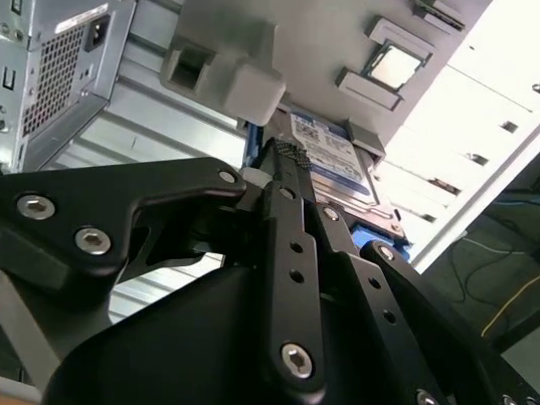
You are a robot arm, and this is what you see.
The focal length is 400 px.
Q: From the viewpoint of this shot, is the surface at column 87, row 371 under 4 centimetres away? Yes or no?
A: No
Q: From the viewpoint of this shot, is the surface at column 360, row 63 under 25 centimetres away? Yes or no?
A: No
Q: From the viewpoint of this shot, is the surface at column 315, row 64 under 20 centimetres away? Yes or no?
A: No
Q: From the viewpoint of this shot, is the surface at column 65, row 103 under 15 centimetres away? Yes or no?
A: No
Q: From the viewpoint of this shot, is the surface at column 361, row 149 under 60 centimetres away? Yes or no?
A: Yes
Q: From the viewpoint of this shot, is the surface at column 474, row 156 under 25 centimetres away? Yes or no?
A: No
